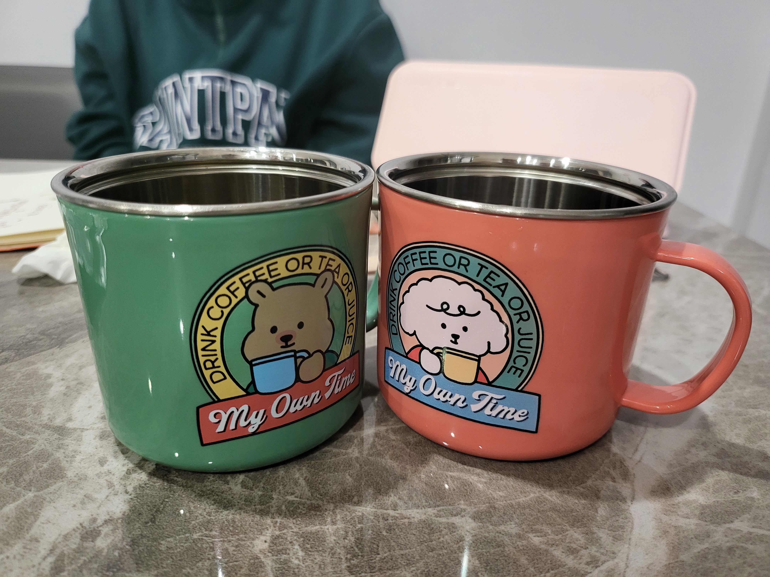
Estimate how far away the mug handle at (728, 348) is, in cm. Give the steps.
Endpoints: (698, 245), (670, 414)
True span ≈ 5.0 cm
Apparent span = √((698 - 670)² + (414 - 245)²) = 171 px
Focal length ≈ 530 px
Distance from the camera = focal length × true span / apparent span = 530 × 5.0 / 171 = 15.5 cm
